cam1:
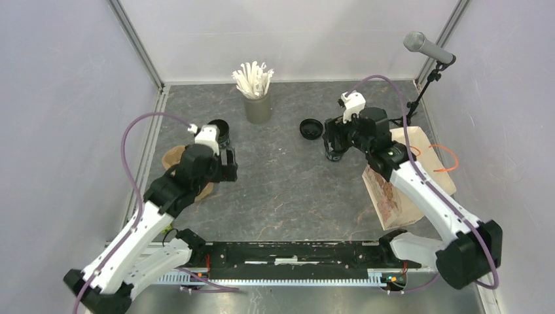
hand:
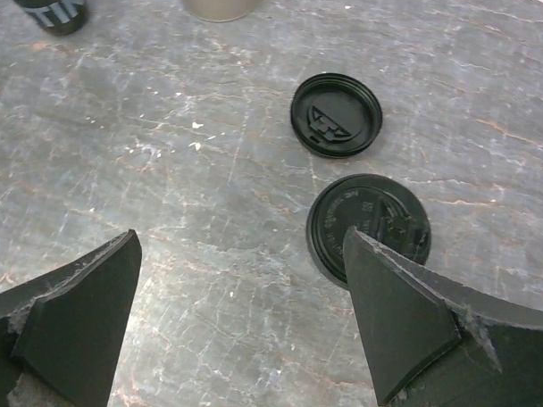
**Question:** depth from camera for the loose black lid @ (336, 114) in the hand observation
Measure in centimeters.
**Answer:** Approximately 39.8cm.

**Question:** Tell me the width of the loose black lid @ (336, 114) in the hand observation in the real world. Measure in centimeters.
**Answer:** Approximately 9.2cm.

